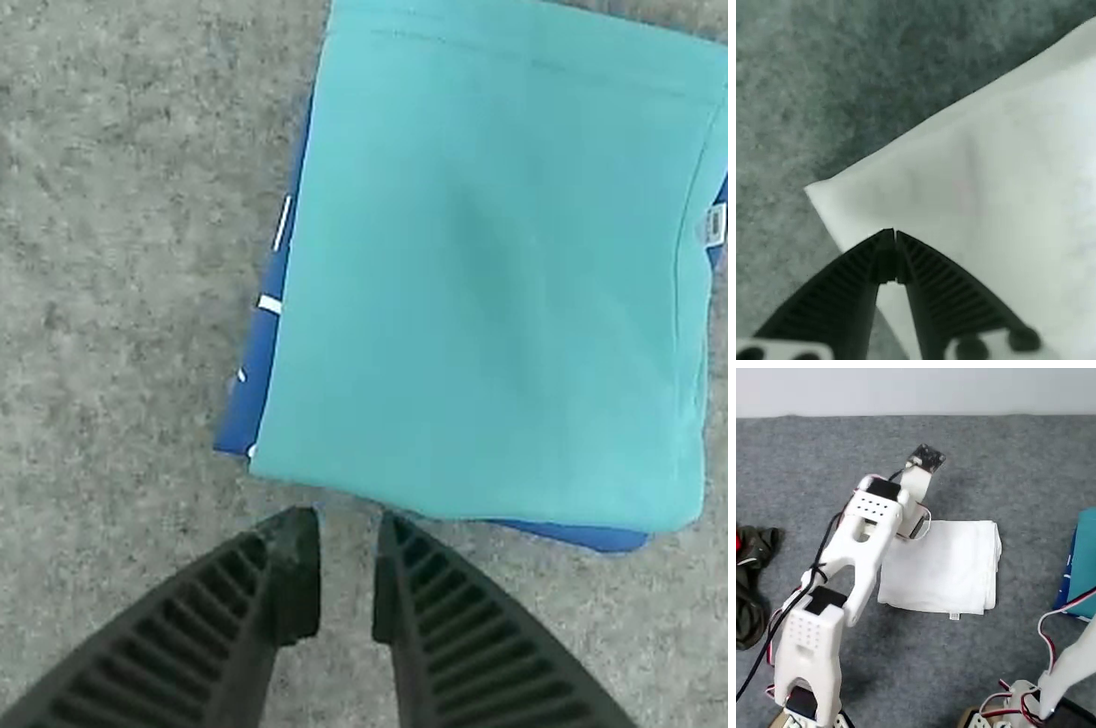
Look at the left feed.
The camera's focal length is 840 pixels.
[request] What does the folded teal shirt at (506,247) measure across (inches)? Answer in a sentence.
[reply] The width across the folded teal shirt at (506,247) works out to 5.6 in.
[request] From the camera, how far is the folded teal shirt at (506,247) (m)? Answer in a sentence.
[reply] From where the picture was taken, the folded teal shirt at (506,247) is about 0.270 m away.
